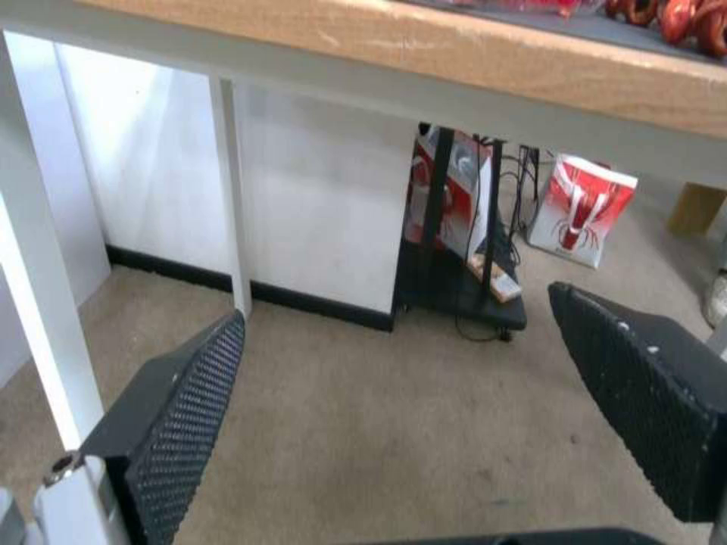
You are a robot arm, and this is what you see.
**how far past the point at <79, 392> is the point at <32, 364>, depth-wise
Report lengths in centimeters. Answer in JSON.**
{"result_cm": 37.6}

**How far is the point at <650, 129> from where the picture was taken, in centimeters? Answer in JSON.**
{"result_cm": 19.5}

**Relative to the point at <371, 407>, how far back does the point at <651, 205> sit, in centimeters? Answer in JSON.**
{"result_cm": 110.0}

